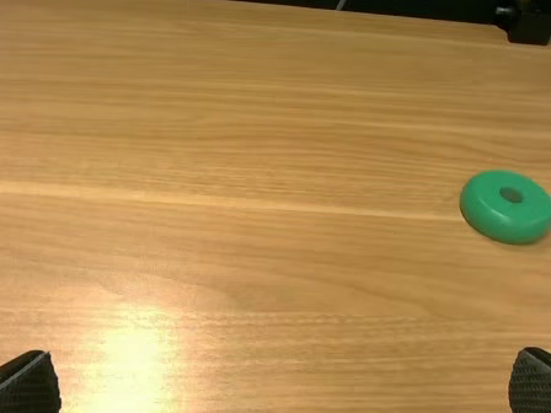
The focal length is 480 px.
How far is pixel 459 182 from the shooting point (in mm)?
345

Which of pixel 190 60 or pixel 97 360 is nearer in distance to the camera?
pixel 97 360

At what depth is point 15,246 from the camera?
0.891 ft

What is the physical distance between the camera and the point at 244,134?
0.370 m

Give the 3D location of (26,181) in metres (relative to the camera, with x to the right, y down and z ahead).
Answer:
(-0.161, -0.016, 0.312)

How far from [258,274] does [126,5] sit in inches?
16.05

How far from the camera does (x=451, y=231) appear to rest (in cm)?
30.7

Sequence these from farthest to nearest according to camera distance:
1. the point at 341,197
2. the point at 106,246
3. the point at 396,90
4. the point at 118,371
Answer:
1. the point at 396,90
2. the point at 341,197
3. the point at 106,246
4. the point at 118,371

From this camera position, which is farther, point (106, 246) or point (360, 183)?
point (360, 183)

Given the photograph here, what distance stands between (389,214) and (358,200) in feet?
0.073

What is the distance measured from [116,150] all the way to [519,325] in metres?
0.280

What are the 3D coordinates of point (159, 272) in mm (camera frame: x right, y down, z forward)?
(-64, 36, 265)

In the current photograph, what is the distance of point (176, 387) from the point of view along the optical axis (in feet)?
0.711

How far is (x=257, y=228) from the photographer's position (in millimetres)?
297

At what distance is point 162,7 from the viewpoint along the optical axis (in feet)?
1.774

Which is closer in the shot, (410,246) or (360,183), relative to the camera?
(410,246)

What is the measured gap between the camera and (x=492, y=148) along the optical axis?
15.07 inches

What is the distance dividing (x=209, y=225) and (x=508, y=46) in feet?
1.426

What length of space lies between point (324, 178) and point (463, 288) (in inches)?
4.64

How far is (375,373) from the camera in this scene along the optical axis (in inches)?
9.02

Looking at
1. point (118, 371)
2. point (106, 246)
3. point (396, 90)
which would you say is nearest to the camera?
point (118, 371)

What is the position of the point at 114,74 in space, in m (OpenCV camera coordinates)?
(-0.140, -0.116, 0.423)

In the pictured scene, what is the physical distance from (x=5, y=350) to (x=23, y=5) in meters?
0.435
